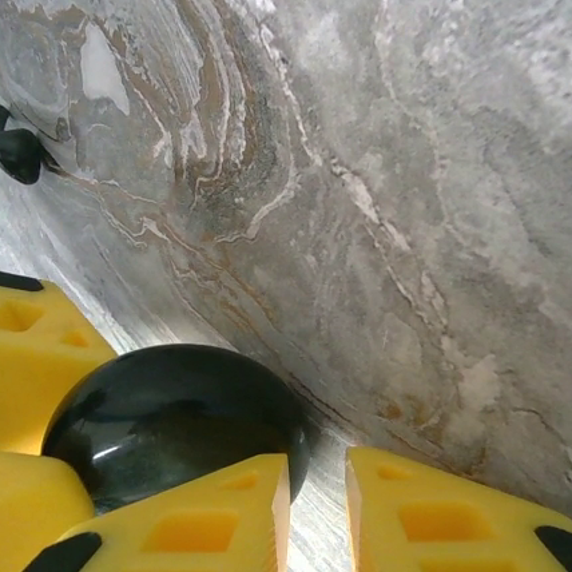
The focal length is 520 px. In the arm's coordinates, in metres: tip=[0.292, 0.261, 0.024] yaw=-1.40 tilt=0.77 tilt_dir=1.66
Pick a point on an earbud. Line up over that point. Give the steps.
Earbud: pixel (12, 143)
Going straight down, the gripper lands at: (350, 447)
Offset right in the image: about -0.118 m
Offset up in the image: about 0.047 m
Image right, in the arm's axes = (cos(yaw), sin(yaw)) = (cos(-1.40), sin(-1.40)) = (0.170, -0.985)
Image up, in the arm's axes = (-sin(yaw), cos(yaw)) = (0.985, 0.170)
Move = offset right * image right + offset up * image up = -0.118 * (0.170, -0.985) + 0.047 * (0.985, 0.170) = (0.026, 0.124) m
Target = tip + move = (0.292, 0.261) + (0.026, 0.124) = (0.318, 0.385) m
Length of the move = sqrt(0.026^2 + 0.124^2) = 0.127 m
Lined up before the move (within 0.02 m)? 0.127 >= 0.02, so no
